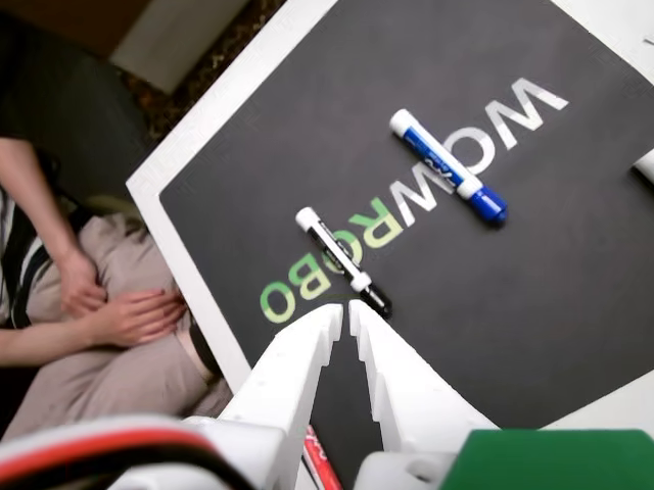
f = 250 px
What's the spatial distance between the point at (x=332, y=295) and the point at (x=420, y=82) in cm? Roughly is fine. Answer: 25 centimeters
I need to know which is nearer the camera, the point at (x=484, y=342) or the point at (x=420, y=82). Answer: the point at (x=484, y=342)
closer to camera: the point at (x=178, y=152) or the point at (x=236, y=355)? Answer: the point at (x=236, y=355)
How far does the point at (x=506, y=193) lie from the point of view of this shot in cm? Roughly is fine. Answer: 23 centimeters
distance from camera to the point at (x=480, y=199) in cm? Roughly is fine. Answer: 22 centimeters
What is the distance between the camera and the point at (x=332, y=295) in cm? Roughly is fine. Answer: 28 centimeters
